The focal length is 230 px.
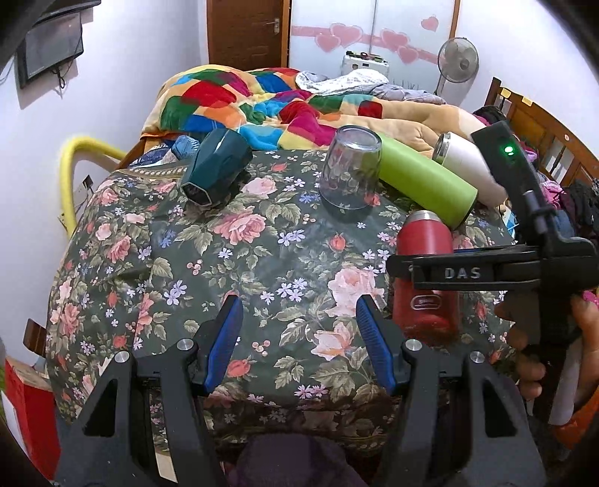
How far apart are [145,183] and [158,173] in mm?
49

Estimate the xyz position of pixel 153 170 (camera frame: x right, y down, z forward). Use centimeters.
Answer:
(-38.9, -18.8, 50.2)

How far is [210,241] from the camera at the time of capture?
0.246 meters

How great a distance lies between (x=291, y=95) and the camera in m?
0.716

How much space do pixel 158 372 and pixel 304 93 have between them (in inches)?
35.10

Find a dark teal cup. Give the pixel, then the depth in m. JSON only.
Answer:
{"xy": [217, 172], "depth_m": 0.246}

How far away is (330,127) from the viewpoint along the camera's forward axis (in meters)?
0.603

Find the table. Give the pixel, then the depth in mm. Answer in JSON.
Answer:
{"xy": [232, 262], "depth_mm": 230}

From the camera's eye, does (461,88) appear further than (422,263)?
Yes

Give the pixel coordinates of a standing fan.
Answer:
(457, 60)

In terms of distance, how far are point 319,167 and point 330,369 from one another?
0.263 m

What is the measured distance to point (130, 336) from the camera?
0.709ft

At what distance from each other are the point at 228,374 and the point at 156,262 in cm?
14.8

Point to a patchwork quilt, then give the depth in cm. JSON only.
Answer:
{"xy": [239, 97], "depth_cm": 64.6}

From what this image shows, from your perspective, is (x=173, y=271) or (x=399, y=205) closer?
(x=173, y=271)

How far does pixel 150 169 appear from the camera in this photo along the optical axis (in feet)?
1.652

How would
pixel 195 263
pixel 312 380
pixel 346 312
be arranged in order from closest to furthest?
pixel 312 380 → pixel 346 312 → pixel 195 263

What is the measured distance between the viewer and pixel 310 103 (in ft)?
2.321

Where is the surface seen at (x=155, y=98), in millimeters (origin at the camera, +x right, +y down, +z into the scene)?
(-1167, -1149, 1317)

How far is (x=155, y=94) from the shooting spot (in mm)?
1304

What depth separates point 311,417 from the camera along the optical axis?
0.804 ft
